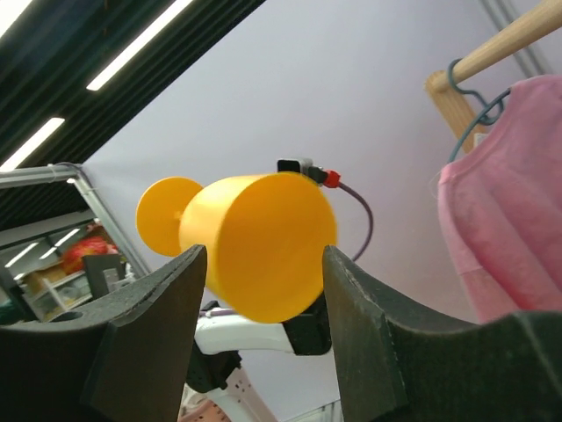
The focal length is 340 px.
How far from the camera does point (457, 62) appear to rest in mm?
503

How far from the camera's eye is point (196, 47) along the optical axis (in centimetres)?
295.0

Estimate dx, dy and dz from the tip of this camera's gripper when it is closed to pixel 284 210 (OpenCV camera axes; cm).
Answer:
(1.0, -1.9, 4.2)

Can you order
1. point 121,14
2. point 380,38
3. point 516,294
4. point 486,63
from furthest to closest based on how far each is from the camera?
point 121,14
point 380,38
point 516,294
point 486,63

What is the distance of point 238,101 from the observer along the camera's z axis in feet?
2.667

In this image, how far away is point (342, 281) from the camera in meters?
0.104

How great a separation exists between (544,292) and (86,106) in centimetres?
314.3

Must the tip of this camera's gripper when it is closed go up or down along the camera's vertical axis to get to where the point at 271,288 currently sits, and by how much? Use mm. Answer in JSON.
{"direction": "down", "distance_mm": 25}

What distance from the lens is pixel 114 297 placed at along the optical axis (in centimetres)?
8.8

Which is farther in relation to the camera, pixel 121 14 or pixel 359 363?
pixel 121 14

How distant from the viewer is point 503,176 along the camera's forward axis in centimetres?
49.8

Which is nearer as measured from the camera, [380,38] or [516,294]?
[516,294]

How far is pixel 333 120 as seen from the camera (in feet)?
2.543

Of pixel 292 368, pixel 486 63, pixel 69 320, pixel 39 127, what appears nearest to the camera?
pixel 69 320

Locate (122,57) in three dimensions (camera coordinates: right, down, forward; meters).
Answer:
(-1.141, -1.105, 2.476)

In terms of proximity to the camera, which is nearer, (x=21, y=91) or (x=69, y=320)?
(x=69, y=320)

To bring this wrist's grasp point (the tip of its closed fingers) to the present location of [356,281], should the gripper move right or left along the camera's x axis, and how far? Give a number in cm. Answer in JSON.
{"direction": "right", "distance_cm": 2.9}

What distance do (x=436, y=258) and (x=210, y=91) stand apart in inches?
26.18

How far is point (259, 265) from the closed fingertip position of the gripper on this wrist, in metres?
0.038

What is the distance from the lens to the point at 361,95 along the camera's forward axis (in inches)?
29.59

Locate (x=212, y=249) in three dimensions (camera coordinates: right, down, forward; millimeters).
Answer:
(-33, 20, 172)

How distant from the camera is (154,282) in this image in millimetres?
99

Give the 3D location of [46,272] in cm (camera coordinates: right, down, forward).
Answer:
(-259.8, 72.0, 379.5)

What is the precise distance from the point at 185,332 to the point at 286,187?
100 mm

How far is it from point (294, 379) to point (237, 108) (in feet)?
2.400

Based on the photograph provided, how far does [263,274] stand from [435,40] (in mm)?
724

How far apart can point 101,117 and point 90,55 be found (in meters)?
0.875
